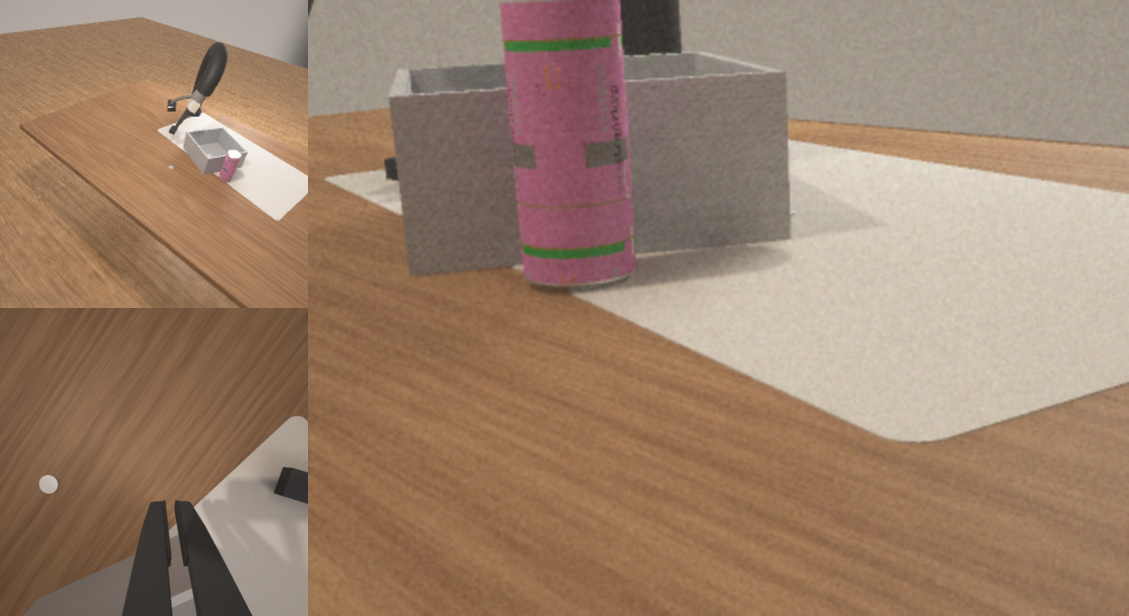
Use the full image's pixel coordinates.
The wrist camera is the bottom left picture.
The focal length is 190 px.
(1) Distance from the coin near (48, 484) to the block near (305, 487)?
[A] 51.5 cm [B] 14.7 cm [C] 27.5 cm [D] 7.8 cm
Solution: C
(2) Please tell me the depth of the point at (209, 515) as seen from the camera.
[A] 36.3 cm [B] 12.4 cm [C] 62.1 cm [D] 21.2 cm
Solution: D
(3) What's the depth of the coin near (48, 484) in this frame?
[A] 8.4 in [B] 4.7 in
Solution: A
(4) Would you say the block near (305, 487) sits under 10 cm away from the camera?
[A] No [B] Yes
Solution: A
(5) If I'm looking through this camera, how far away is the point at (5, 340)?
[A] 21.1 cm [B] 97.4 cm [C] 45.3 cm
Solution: A
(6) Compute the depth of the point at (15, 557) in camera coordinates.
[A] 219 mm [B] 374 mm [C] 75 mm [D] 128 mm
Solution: A
